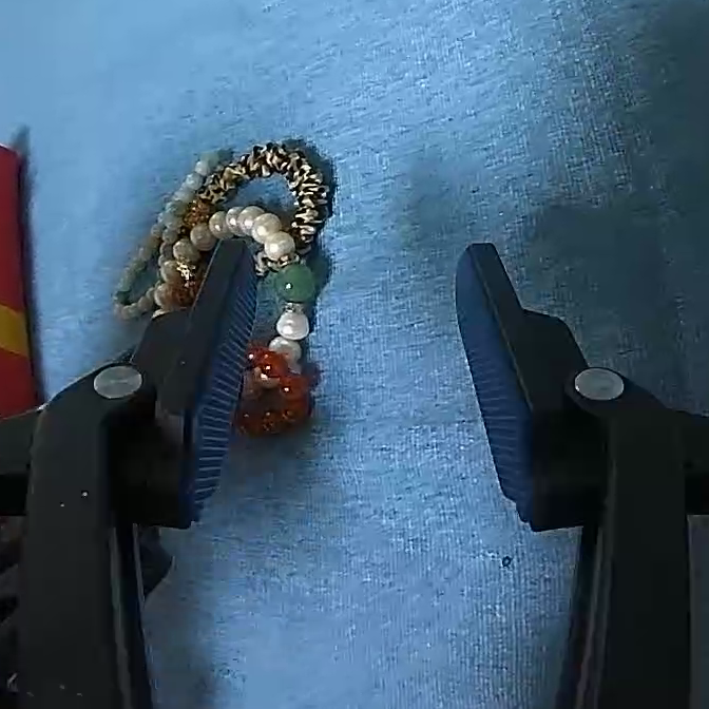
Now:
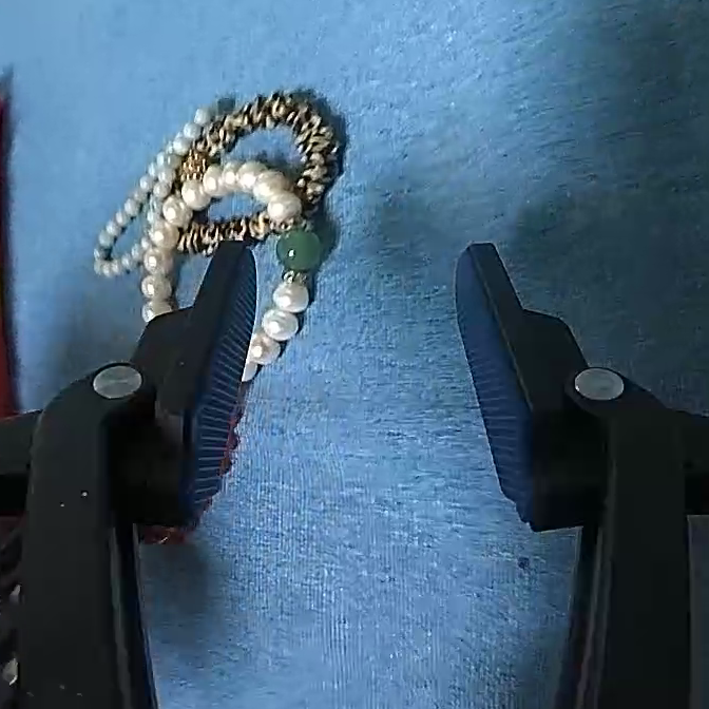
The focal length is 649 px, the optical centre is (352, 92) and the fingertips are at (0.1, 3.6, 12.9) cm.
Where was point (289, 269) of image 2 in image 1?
[288, 301]
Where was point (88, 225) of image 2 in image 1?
[105, 273]
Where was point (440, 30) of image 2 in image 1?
[414, 76]
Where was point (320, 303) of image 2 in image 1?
[317, 333]
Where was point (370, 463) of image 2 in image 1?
[368, 477]
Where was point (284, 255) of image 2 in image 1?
[282, 289]
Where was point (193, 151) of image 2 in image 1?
[197, 200]
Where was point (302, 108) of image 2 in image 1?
[293, 156]
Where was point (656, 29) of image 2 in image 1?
[613, 63]
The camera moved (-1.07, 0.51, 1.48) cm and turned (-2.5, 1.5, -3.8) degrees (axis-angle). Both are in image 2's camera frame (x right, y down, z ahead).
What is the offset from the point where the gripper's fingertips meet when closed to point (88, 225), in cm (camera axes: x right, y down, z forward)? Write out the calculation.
Match in image 1: (105, 273)
Lens distortion: too large to triangulate
Depth by eye ~ 24.3 cm
Right of the camera ~ -10.7 cm
Down from the camera ~ 5.4 cm
Offset = (right, down, depth) - fingertips = (-10.7, 5.4, 24.3) - (0.1, 3.6, 12.9) = (-10.8, 1.8, 11.4) cm
Between the fingers? no
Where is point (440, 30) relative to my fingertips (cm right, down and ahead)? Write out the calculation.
Match in image 1: (414, 76)
Lens distortion: small
Without the rotation = (414, 76) rotated by (2.5, -1.5, 3.8) degrees = (399, 51)
Parallax in x = 399 - 440 = -41 px
Pixels from centre = 399 - 352 = 47 px
Depth = (focal length * move right - pixels from centre * move ahead) / parallax = (649 * (-1.07) - 47 * 1.48) / (-41) = (-694.43 - 69.56) / (-41) = -763.99 / (-41) = 18.6 cm
Right of the camera = (x - centre x) * depth / focal length = (440 - 352) * 18.6 / 649 = 2.5 cm
Down from the camera = (y - centre y) * depth / focal length = (30 - 92) * 18.6 / 649 = -1.8 cm
Offset = (right, down, depth) - fingertips = (2.5, -1.8, 18.6) - (0.1, 3.6, 12.9) = (2.4, -5.4, 5.7) cm
Between the fingers? no
